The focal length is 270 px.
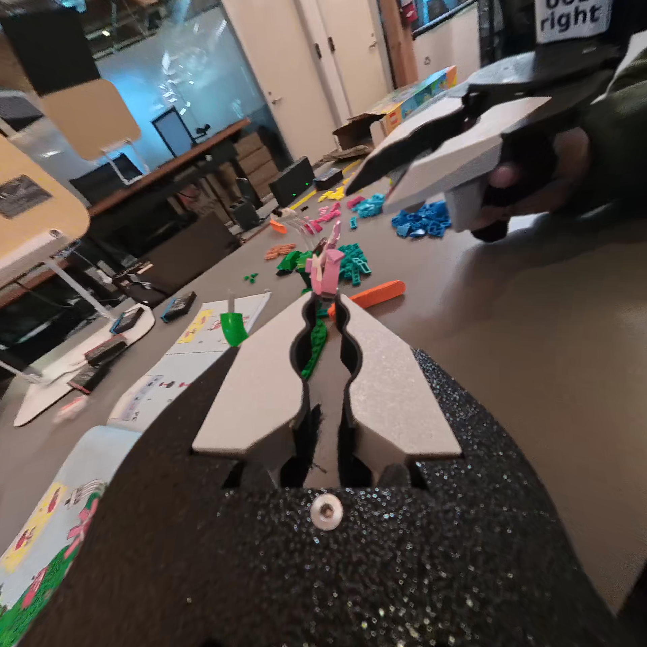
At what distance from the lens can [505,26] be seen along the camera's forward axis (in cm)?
147.4

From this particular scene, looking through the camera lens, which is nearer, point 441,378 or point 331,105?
point 441,378

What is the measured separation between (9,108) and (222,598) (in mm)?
1893

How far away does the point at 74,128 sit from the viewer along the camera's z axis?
116.6 cm

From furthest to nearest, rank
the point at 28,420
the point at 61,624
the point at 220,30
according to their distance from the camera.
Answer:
1. the point at 220,30
2. the point at 28,420
3. the point at 61,624

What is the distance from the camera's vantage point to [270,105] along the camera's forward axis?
11.507 ft

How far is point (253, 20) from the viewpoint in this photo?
3169 mm

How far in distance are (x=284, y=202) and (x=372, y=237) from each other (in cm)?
34.4

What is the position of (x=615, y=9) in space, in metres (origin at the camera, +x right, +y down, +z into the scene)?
(0.157, -0.169, 0.146)

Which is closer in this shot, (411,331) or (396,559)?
(396,559)

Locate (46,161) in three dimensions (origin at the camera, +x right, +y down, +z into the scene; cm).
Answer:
(-242.3, -141.3, 237.3)

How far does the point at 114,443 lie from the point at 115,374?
169 millimetres

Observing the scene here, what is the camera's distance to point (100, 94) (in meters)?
1.214

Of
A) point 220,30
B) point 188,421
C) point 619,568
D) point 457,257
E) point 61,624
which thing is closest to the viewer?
point 61,624

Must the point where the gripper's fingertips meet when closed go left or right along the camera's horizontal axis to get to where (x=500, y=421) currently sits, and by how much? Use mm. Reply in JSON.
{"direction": "right", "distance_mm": 94}

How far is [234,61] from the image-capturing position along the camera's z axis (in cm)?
325.5

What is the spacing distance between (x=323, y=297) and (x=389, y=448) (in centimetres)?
9.5

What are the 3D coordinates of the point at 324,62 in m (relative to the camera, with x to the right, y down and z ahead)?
(0.011, -3.538, 3.680)

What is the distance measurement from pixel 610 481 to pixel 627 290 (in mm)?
121

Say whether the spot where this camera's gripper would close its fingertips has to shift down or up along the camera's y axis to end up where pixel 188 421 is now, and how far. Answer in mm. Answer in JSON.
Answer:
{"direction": "down", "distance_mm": 40}

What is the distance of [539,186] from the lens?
167 mm

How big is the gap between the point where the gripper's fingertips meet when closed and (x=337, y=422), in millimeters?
88

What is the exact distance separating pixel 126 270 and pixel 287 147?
399.2cm

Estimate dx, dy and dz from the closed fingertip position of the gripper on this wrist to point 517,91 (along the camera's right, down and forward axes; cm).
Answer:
(11.5, -12.3, 0.9)

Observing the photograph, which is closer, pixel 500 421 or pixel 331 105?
pixel 500 421

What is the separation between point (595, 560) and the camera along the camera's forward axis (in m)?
0.100

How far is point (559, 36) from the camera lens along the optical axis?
0.169 m
